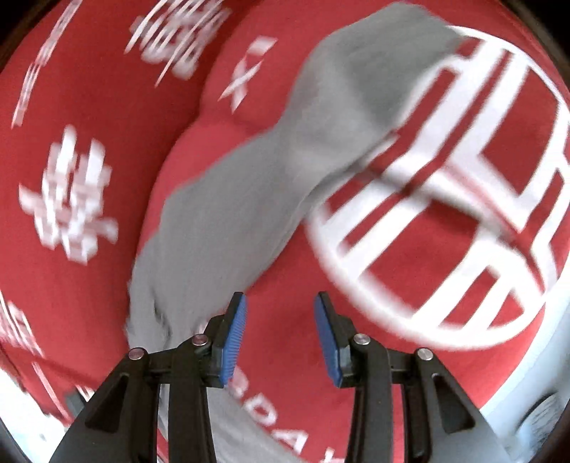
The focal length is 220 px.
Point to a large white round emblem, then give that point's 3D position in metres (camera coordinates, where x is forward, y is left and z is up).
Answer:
[447,194], at (0.106, -0.106, 0.030)

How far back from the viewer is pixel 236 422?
0.190 m

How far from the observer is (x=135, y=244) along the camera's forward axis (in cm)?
37.8

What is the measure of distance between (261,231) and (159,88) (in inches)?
12.16

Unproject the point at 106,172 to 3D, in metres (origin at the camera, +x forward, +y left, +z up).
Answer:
(0.255, 0.274, 0.112)

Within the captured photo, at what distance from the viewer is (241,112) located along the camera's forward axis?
24.6 centimetres

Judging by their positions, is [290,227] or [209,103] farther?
[209,103]

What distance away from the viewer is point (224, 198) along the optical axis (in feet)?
0.713

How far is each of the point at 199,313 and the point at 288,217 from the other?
15.0 centimetres

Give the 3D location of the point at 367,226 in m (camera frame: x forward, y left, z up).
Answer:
(0.140, -0.059, 0.011)

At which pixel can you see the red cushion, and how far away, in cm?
[410,339], 11.4 cm

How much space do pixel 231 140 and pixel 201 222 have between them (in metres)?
0.107

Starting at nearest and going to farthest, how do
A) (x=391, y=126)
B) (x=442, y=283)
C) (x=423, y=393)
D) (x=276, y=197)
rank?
(x=423, y=393) → (x=442, y=283) → (x=391, y=126) → (x=276, y=197)

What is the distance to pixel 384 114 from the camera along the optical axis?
0.128 m

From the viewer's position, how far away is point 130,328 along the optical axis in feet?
1.398

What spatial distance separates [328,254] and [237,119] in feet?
0.704

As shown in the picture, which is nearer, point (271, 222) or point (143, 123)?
point (271, 222)

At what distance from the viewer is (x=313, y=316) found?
0.504ft

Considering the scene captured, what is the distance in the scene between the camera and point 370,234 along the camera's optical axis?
13.8 centimetres
